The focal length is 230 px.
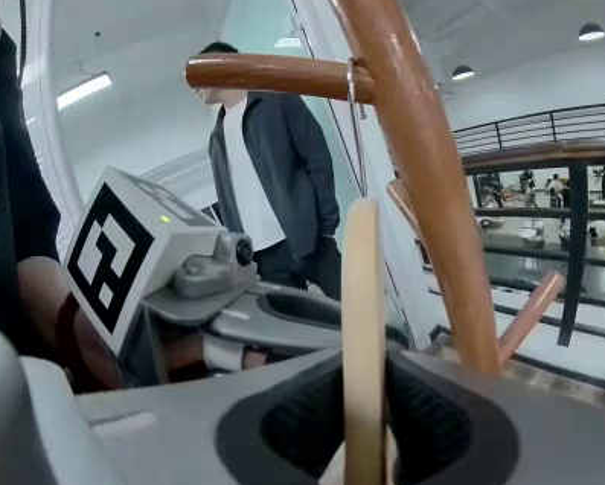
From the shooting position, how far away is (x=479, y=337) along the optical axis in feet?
0.40

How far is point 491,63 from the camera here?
3564 millimetres

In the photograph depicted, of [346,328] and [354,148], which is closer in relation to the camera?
[346,328]

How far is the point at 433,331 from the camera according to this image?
121.0 cm

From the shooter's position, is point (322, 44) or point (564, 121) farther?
point (564, 121)

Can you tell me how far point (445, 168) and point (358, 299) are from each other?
7.6 cm

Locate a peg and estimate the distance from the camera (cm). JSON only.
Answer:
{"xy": [265, 77], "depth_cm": 9.5}

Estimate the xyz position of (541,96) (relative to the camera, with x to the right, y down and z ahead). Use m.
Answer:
(5.487, -3.674, 3.004)

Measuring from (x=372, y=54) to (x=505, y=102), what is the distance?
7.22 m

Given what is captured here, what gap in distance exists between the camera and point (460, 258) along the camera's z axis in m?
0.11

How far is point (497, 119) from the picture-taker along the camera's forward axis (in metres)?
4.26

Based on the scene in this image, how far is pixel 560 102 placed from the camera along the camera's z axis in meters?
2.68

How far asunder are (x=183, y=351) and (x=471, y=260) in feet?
0.56

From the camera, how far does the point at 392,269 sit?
1072 mm

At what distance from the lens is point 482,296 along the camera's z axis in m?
0.11

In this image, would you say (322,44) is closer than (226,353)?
No

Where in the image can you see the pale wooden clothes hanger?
(364,350)

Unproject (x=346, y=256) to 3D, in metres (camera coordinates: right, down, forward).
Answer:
(0.018, 0.006, 0.093)

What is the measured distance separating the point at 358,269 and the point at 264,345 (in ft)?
0.20

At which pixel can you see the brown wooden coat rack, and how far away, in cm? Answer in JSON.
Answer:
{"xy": [410, 105], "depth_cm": 8.7}
